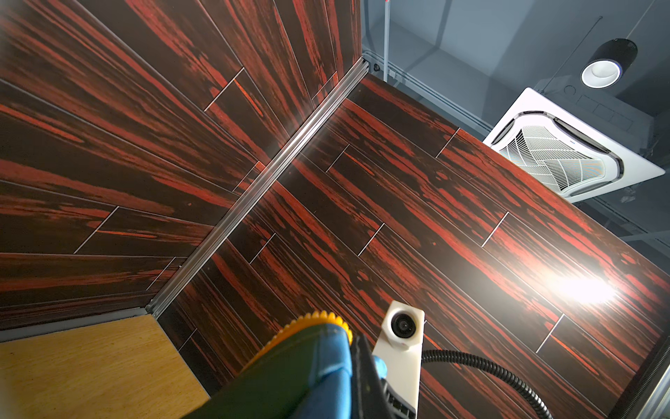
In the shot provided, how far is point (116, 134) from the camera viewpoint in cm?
35.8

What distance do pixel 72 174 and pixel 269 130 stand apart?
0.372 m

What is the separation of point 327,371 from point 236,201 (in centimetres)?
70.9

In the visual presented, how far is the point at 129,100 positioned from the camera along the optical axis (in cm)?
34.4

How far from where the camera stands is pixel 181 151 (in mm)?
460

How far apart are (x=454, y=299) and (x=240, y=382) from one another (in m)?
0.621

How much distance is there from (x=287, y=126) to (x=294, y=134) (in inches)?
1.98

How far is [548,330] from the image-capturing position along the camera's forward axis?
550 mm

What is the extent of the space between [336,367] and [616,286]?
2.658 ft

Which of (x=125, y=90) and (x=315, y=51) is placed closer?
(x=125, y=90)

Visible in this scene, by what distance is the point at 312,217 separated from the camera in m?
0.681

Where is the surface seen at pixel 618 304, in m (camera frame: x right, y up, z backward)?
(0.635, -0.198, -0.543)

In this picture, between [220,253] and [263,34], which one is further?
[220,253]

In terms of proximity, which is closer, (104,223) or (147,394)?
(104,223)

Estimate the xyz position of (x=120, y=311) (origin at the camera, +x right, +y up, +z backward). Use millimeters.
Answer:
(-566, -230, -588)

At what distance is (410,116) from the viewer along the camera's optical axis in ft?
2.290

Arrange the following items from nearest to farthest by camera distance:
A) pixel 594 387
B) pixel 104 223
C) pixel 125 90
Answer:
pixel 125 90, pixel 104 223, pixel 594 387

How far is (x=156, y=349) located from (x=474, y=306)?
0.779m

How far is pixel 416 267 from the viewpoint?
0.610m

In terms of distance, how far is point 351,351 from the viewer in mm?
79

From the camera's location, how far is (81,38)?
27.5 cm

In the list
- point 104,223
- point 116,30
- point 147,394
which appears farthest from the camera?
point 147,394

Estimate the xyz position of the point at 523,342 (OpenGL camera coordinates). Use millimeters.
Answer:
(420, -282, -551)
